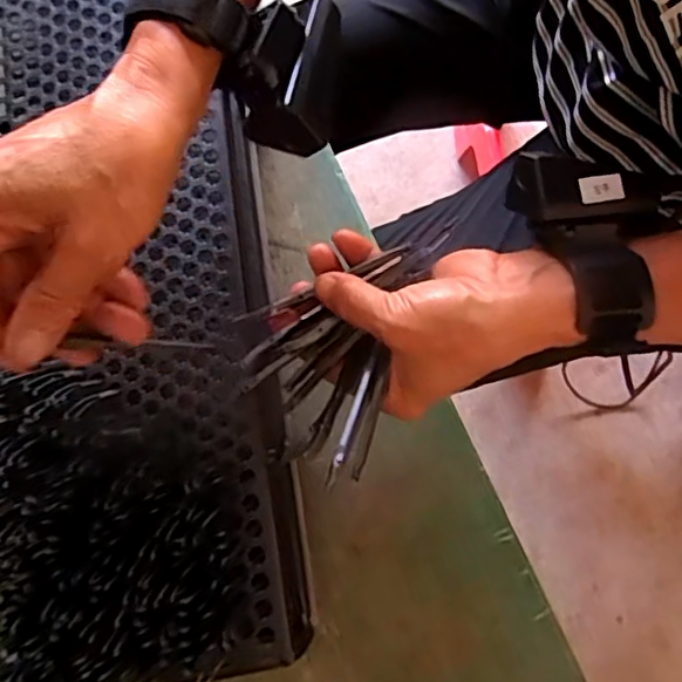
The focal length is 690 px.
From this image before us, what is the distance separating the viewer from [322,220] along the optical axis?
0.447 m

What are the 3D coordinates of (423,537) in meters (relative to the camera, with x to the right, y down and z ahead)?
(0.051, 0.108, 0.425)

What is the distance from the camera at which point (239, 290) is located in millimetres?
365

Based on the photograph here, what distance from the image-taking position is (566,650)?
0.413m

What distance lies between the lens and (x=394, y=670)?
1.394ft

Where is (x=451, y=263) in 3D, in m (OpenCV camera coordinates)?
(0.055, -0.041, 0.333)

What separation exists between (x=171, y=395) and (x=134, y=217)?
0.423 feet

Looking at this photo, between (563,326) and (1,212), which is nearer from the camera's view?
(1,212)

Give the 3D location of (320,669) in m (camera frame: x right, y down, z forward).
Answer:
(-0.008, 0.177, 0.429)

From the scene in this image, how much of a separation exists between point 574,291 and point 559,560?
2.539 ft

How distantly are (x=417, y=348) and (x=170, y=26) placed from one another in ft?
0.549

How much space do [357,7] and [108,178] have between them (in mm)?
331

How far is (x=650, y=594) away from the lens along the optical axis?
100.1cm

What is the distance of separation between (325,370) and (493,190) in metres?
0.243

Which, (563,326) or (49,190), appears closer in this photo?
(49,190)

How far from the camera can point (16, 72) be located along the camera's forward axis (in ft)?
1.276

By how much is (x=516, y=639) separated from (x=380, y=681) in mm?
79

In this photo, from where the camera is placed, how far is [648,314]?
299mm

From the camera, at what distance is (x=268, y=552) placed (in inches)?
14.23

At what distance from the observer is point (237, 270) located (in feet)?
1.203
